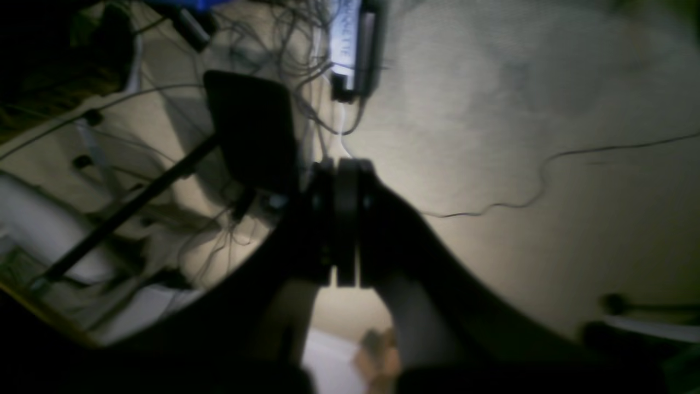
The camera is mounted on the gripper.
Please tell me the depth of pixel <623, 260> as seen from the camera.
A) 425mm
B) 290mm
A
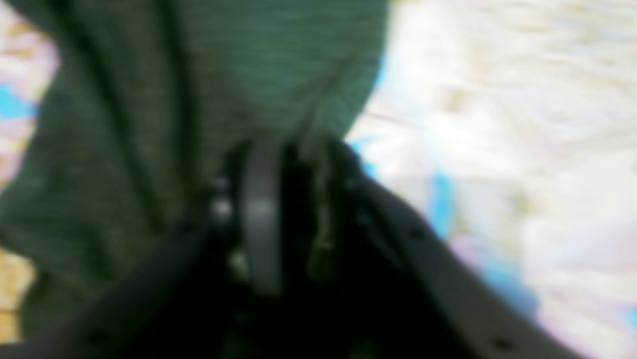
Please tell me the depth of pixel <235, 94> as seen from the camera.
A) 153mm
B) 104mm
B
